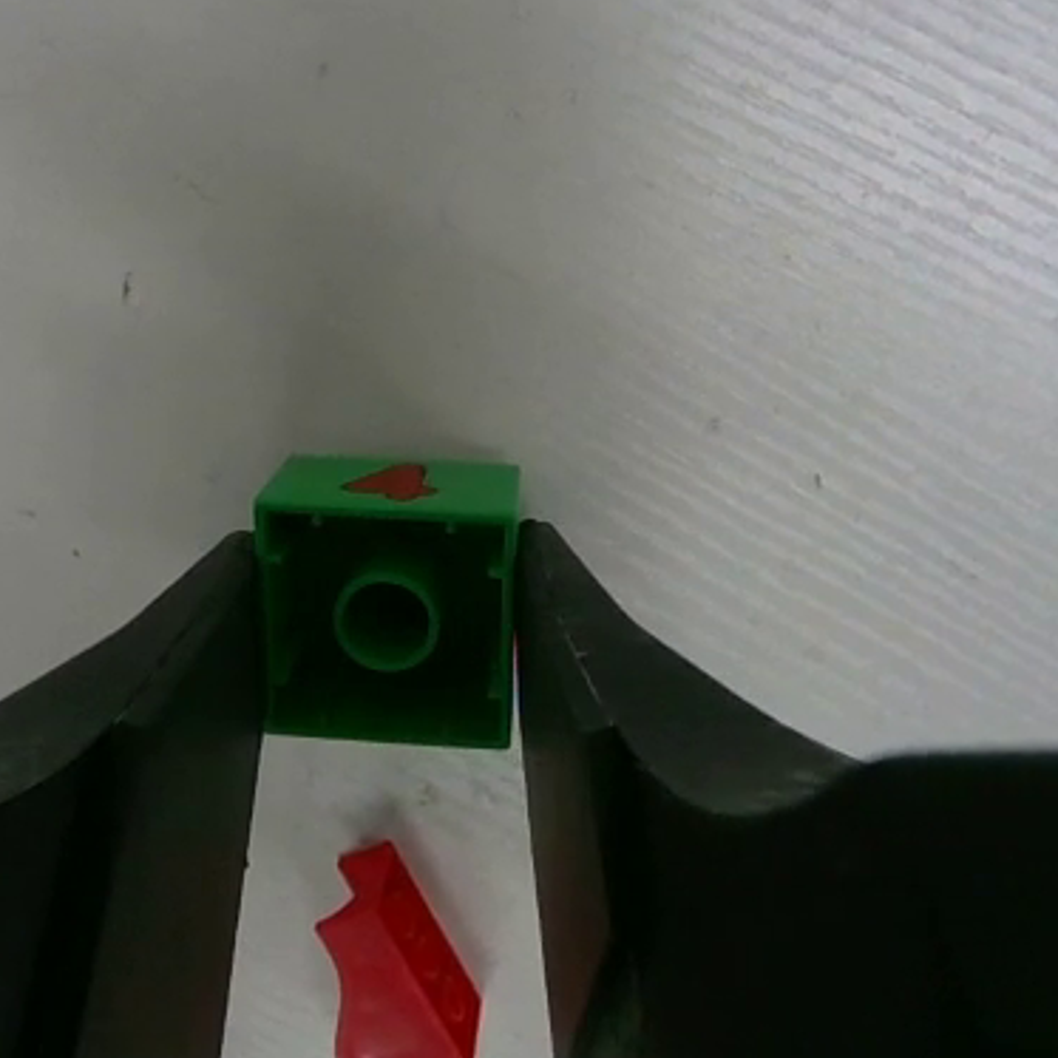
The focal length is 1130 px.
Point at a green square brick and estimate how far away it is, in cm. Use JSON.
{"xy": [387, 560], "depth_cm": 13.7}
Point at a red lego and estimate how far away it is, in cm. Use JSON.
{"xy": [407, 985], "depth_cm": 16.0}
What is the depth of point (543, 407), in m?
0.15
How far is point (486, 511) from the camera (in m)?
0.13
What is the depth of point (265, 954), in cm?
17.9
